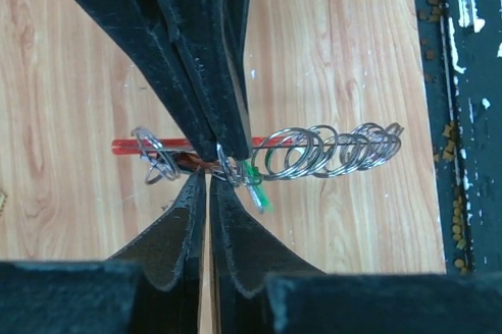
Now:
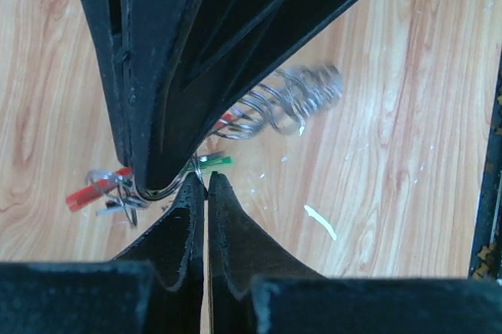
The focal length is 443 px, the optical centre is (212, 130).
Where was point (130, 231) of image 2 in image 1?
[138, 202]
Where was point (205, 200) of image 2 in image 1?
on the gripper
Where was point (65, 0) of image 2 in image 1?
[32, 29]
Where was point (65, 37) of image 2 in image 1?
[41, 59]
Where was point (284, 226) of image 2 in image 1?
[262, 159]
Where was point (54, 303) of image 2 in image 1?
on the gripper
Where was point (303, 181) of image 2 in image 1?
[267, 116]
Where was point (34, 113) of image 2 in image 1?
[35, 130]
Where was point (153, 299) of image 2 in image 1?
on the gripper
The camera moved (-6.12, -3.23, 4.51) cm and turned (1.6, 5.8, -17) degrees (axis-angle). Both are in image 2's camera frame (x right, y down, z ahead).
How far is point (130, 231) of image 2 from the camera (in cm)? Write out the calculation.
Match in image 1: (138, 202)
Lens distortion: small
With the camera's turn undone = (138, 202) rotated by (-1.6, -5.8, 17) degrees = (71, 184)
Disparity in x = 71 - 130 = -59 px
Pixels from centre = 71 - 212 = -141 px
Depth = (focal length * move right - pixels from centre * move ahead) / disparity = (443 * (-6.12) - (-141) * 4.51) / (-59) = (-2711.16 - (-635.91)) / (-59) = -2075.25 / (-59) = 35.2 cm
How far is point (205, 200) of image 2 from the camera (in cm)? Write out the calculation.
Match in image 1: it moves with the camera, so can't triangulate
Depth: about 12.0 cm
